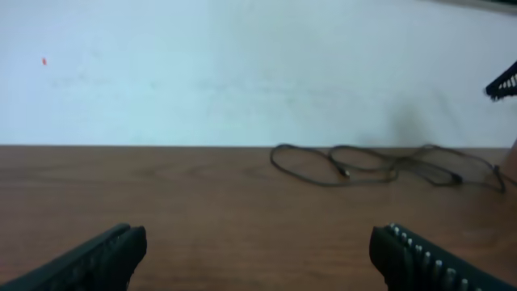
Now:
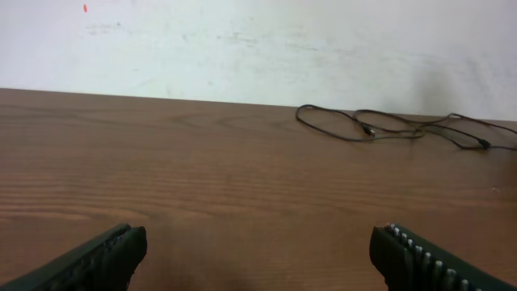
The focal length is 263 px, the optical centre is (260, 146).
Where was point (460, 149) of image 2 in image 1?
[434, 186]
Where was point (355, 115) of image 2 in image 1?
[330, 154]
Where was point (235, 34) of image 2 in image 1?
[204, 81]
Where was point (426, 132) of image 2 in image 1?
[399, 170]
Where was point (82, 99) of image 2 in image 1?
[44, 154]
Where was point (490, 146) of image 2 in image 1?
[463, 181]
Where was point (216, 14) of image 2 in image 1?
[183, 62]
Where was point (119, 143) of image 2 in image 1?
[79, 208]
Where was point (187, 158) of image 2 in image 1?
[152, 222]
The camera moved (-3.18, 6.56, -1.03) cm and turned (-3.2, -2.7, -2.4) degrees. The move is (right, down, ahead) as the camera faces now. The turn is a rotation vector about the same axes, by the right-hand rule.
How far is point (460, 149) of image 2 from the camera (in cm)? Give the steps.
Same point in image 1: (434, 186)
Lens distortion: small
Without the rotation = (434, 186) rotated by (3.2, 2.7, 2.4) degrees = (449, 180)
Shift in y = 180 - 149 = 31 px
Pixels from centre = 180 - 146 = 34 px
Depth = (focal length * move down - pixels from centre * move ahead) / shift = (263 * 6.56 - 34 * (-1.03)) / 31 = (1725.28 - (-35.02)) / 31 = 1760.3 / 31 = 56.8 cm
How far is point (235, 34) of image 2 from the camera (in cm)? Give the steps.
Same point in image 1: (204, 81)
Lens distortion: small
Without the rotation = (204, 81) rotated by (3.2, 2.7, 2.4) degrees = (219, 64)
Shift in y = 64 - 34 = 30 px
Pixels from centre = 64 - 146 = -82 px
Depth = (focal length * move down - pixels from centre * move ahead) / shift = (263 * 6.56 - (-82) * (-1.03)) / 30 = (1725.28 - 84.46) / 30 = 1640.82 / 30 = 54.7 cm
